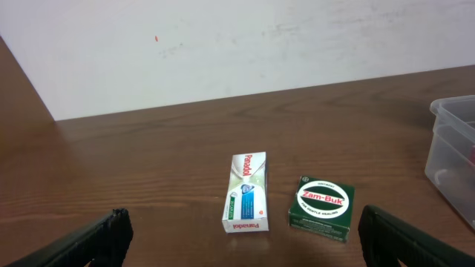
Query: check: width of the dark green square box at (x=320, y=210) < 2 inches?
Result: no
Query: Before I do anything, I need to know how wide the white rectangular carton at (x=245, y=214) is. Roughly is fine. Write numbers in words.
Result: two inches
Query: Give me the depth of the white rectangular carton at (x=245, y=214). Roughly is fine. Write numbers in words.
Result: eleven inches
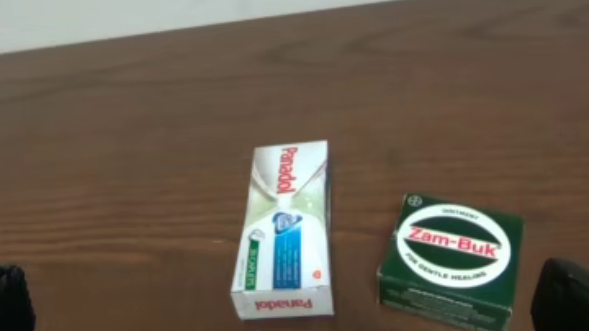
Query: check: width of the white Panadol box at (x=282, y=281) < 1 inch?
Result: no
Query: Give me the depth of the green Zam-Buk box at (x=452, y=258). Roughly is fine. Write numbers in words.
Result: ten inches
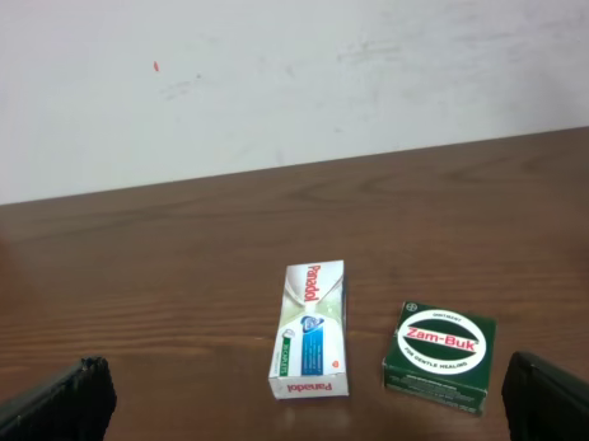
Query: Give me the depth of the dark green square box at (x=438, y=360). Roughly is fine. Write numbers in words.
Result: ten inches
